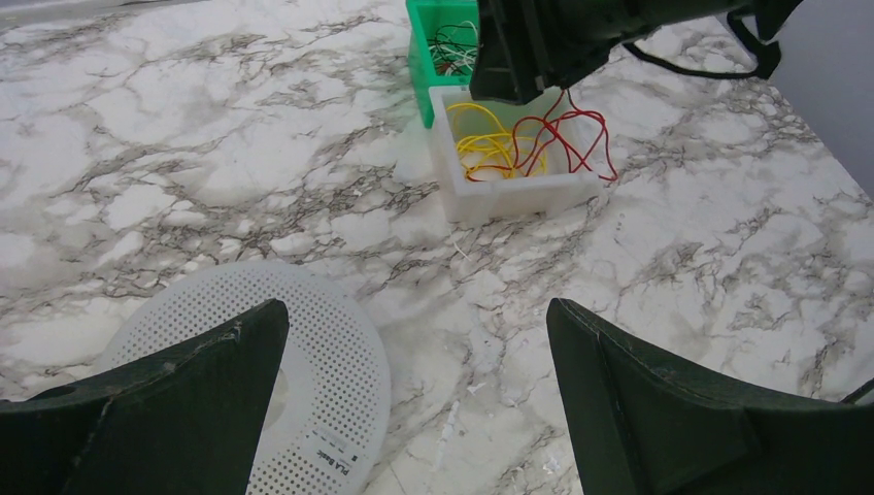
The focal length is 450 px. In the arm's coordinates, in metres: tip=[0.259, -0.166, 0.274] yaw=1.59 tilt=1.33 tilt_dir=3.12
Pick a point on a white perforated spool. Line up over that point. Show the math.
White perforated spool: at (326, 422)
Where the gripper would land: (380, 396)
Error right in the picture ≈ -0.036 m
Error up in the picture ≈ -0.018 m
Picture right, in the arm's axes = (cos(yaw), sin(yaw)) = (cos(1.59), sin(1.59)) = (-0.019, 1.000)
Picture up, in the arm's axes = (-sin(yaw), cos(yaw)) = (-1.000, -0.019)
Move = error right × picture right + error up × picture up = -0.036 × (-0.019, 1.000) + (-0.018) × (-1.000, -0.019) = (0.019, -0.036) m
New position = tip + move = (0.259, -0.166) + (0.019, -0.036) = (0.278, -0.202) m
Distance to move = √(0.019² + (-0.036)²) = 0.041 m
Already lined up (within 0.02 m)? 0.041 ≥ 0.02, so no
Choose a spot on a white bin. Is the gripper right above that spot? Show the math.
White bin: at (477, 201)
Where the gripper would land: (380, 396)
Error right in the picture ≈ 0.080 m
Error up in the picture ≈ 0.178 m
Picture right, in the arm's axes = (cos(yaw), sin(yaw)) = (cos(1.59), sin(1.59)) = (-0.019, 1.000)
Picture up, in the arm's axes = (-sin(yaw), cos(yaw)) = (-1.000, -0.019)
Move = error right × picture right + error up × picture up = 0.080 × (-0.019, 1.000) + 0.178 × (-1.000, -0.019) = (-0.180, 0.077) m
New position = tip + move = (0.259, -0.166) + (-0.180, 0.077) = (0.079, -0.089) m
Distance to move = √((-0.180)² + 0.077²) = 0.196 m
Lined up (within 0.02 m)? 0.196 ≥ 0.02, so no
